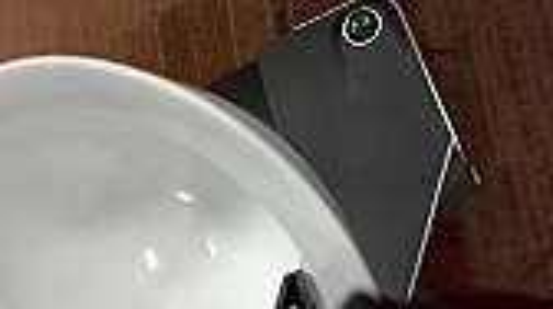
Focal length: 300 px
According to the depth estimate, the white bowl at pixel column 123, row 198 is 6.4 inches from the camera.
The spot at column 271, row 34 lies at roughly 30.9 inches from the camera.
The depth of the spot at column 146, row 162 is 6.1 inches.
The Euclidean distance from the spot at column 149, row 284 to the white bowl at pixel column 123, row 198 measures 1.9 inches.
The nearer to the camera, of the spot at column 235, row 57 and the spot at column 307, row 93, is the spot at column 307, row 93.
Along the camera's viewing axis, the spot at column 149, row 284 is 6.3 inches out.
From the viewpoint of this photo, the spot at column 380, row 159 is 16.4 inches away.
